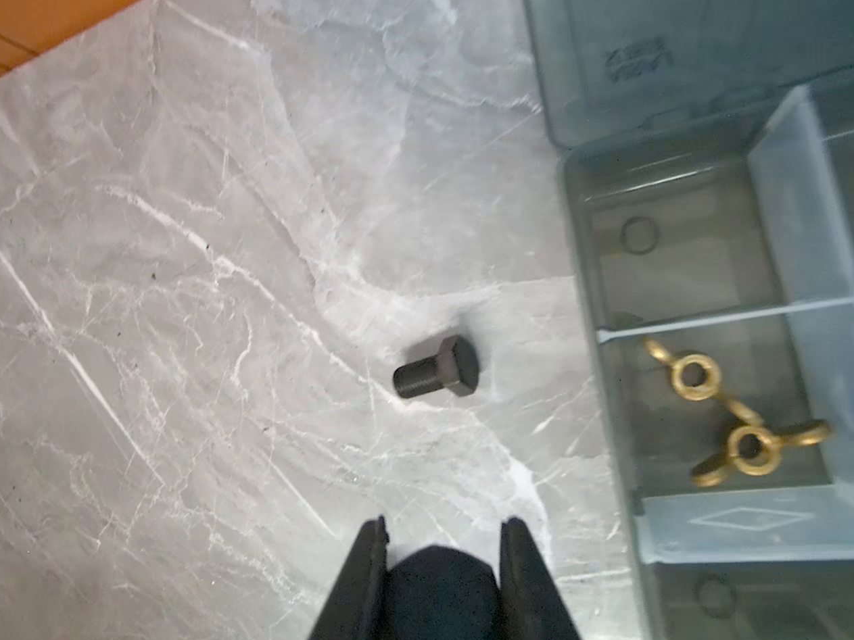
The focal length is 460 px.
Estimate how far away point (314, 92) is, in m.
0.276
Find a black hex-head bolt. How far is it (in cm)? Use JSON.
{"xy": [447, 371], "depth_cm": 20.7}
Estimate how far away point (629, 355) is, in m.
0.201
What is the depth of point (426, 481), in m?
0.231
